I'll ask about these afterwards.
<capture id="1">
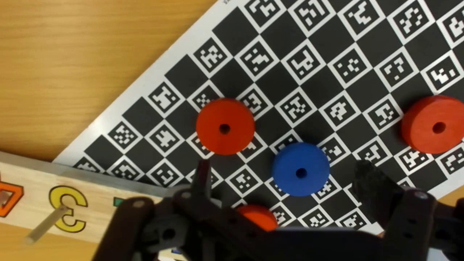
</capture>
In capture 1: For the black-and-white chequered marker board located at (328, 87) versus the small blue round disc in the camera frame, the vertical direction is up.
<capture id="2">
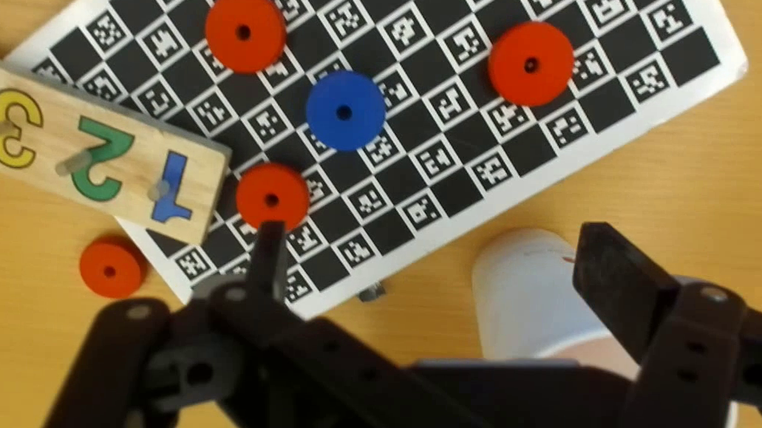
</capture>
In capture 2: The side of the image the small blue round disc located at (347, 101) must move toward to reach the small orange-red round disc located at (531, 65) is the right.
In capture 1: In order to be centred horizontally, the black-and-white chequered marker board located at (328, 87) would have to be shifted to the left.
